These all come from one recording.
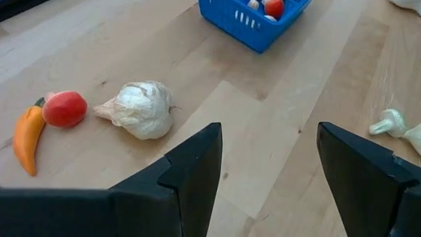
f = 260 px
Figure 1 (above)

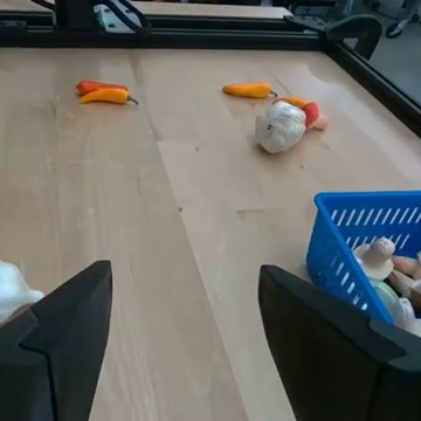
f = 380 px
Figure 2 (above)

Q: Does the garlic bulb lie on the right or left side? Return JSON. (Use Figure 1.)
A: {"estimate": "left"}
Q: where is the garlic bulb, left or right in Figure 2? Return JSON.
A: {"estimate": "right"}
